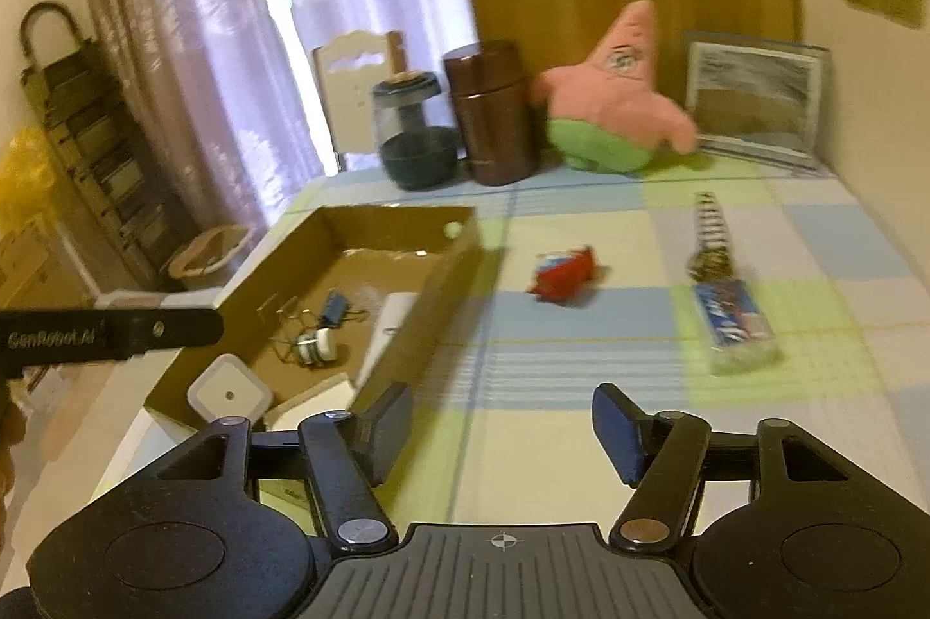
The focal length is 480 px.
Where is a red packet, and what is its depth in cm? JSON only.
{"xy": [566, 274], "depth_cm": 43.6}
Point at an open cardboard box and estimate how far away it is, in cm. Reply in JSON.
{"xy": [376, 226], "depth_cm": 56.6}
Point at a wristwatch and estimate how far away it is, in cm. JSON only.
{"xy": [710, 238], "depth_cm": 38.4}
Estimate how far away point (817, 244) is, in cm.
44.6
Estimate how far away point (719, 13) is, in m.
0.57
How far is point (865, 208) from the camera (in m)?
0.47
